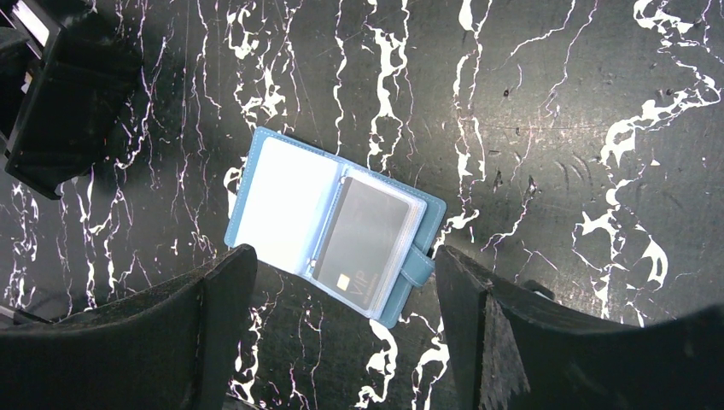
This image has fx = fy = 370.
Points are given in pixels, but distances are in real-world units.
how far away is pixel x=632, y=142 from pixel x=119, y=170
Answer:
It's about 43.9 cm.
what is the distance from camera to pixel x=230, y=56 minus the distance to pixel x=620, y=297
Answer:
It's 8.9 cm farther away.
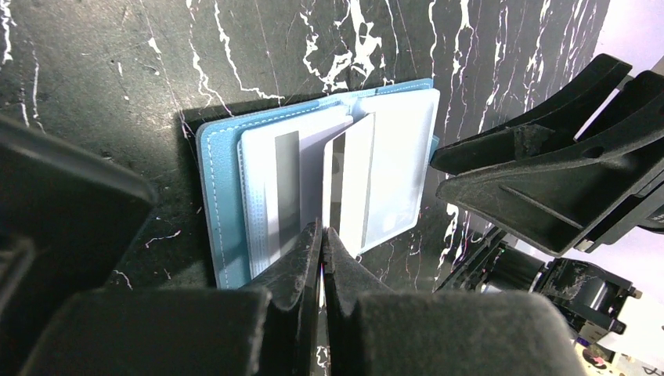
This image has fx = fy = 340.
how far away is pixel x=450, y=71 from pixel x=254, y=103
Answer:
It's about 15.6 cm.
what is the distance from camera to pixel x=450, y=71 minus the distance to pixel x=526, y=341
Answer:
It's 20.0 cm farther away.
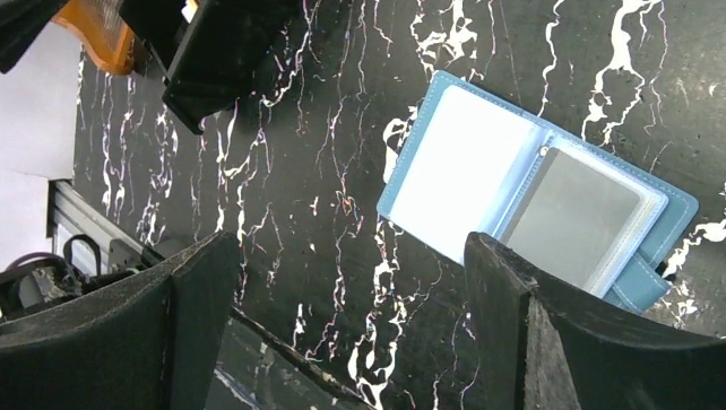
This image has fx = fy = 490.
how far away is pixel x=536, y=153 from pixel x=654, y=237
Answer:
It's about 7.2 cm.
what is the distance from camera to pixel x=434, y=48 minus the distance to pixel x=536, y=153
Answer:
It's 5.0 cm farther away.
